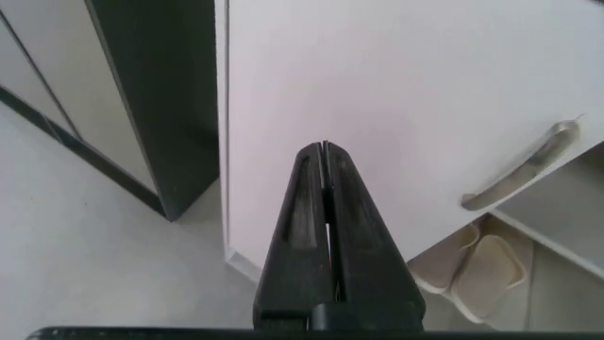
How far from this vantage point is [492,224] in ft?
1.951

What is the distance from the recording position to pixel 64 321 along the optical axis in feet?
2.308

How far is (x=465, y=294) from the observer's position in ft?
1.708

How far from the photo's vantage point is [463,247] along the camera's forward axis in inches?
22.57

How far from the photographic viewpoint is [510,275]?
544mm
